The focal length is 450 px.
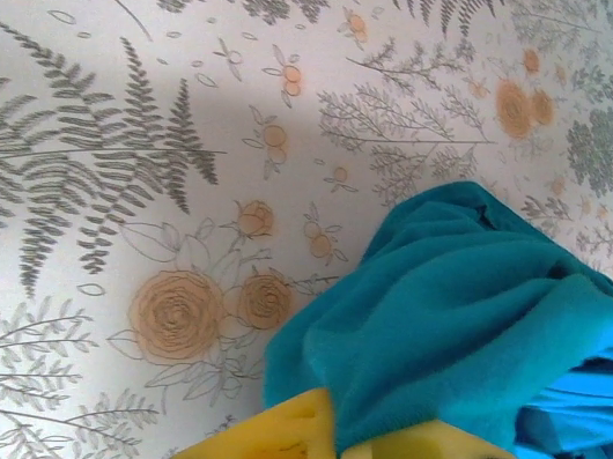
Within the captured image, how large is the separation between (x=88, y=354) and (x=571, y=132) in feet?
1.327

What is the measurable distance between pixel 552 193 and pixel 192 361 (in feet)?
1.023

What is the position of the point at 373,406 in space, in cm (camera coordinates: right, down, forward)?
(1.2, 3.2, 7.8)

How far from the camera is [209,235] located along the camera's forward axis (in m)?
0.209

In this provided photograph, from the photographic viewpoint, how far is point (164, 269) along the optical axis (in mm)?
196

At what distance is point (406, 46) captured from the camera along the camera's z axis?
290mm

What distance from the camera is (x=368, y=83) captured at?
10.58 inches

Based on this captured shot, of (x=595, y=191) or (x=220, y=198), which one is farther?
(x=595, y=191)

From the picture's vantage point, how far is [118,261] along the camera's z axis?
0.187m

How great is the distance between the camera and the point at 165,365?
19.1 cm

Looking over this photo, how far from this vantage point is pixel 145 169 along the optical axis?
19.7 centimetres

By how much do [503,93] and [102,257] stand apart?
30.2 cm

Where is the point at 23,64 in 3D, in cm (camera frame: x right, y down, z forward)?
(-10.8, -6.3, 17.9)

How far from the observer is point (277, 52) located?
238 millimetres

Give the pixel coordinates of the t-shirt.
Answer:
[478, 304]

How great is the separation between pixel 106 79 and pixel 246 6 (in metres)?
0.082

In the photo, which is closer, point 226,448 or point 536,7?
point 226,448

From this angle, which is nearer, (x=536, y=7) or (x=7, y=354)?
(x=7, y=354)
